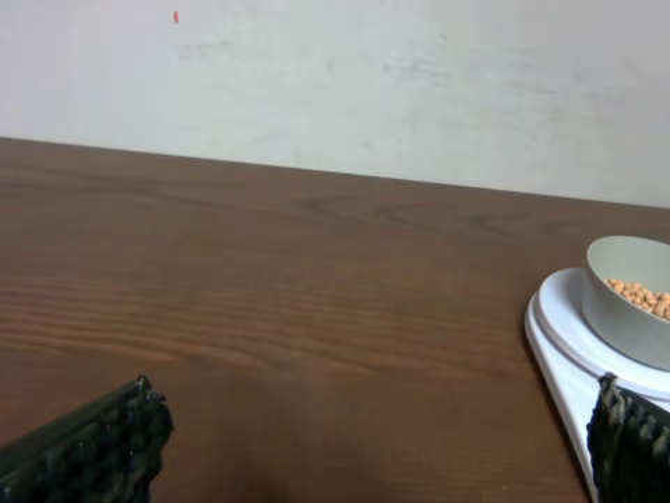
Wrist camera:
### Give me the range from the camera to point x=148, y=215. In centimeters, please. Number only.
47.7

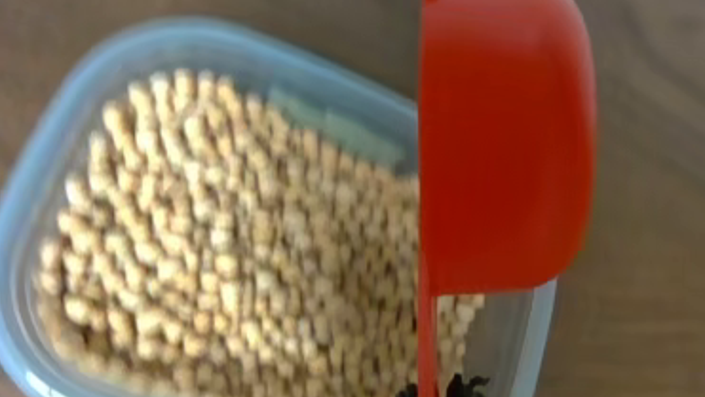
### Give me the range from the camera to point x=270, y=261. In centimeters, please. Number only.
20.2

